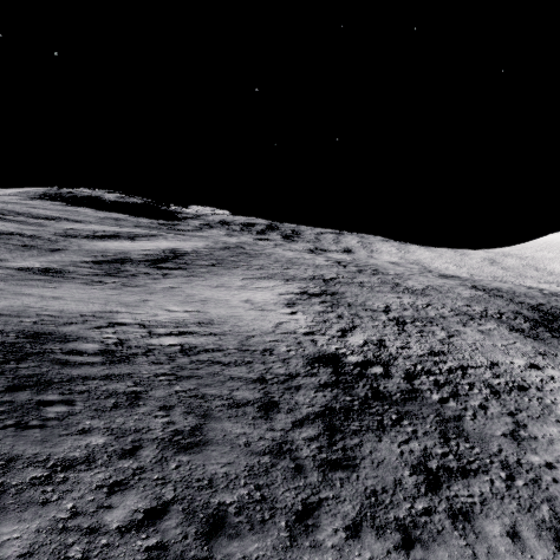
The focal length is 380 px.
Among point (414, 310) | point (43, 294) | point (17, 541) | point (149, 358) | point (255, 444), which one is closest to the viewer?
point (17, 541)

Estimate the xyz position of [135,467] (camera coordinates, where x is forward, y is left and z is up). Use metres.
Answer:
(8.45, 3.21, -4.11)

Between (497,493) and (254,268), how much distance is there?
3770 cm

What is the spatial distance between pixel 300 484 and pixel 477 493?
5.11m

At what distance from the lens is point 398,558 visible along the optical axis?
8074 mm

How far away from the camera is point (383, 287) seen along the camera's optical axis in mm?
46556

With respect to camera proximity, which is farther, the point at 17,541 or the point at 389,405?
the point at 389,405

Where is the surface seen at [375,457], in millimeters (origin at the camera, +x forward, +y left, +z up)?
(11579, -2732, -5161)

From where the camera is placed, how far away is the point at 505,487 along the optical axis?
452 inches

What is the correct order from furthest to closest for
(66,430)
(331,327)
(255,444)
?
(331,327) → (255,444) → (66,430)

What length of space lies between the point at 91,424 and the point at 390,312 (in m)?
29.0

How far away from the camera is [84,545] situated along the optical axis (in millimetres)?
6291

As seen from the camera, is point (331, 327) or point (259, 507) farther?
point (331, 327)

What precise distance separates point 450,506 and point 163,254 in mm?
41344

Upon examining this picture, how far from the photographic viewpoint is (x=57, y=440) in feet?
28.3

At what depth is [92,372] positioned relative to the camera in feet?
40.4

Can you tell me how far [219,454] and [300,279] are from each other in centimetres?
3568

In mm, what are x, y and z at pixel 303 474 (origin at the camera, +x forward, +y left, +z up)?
(9950, -547, -4891)

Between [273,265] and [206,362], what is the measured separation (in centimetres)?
3640

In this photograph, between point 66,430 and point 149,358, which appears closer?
point 66,430

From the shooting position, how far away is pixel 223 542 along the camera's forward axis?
7.19 metres

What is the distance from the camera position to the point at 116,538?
6.59 metres

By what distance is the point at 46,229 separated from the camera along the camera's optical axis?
5447 centimetres
